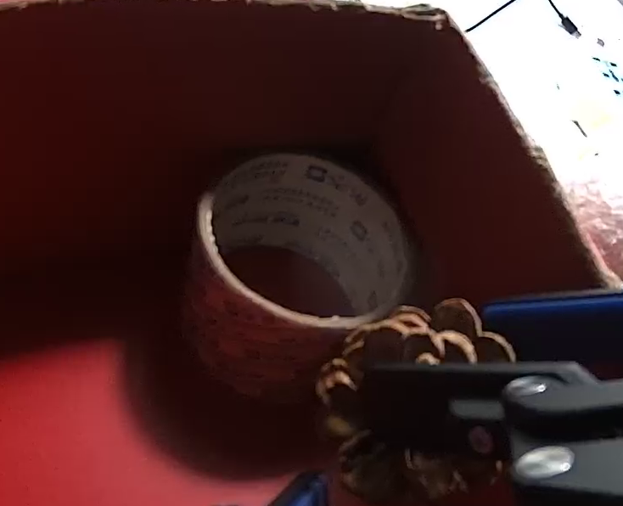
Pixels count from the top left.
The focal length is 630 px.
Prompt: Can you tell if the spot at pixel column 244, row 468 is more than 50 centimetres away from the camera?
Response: no

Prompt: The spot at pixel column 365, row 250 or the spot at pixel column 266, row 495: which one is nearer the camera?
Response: the spot at pixel column 266, row 495

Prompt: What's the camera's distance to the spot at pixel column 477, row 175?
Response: roughly 20.3 centimetres

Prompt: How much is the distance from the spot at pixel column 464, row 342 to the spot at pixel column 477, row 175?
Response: roughly 7.4 centimetres

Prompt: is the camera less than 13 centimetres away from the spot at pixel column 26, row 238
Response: no

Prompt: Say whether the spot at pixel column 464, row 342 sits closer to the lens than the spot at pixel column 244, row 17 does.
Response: yes

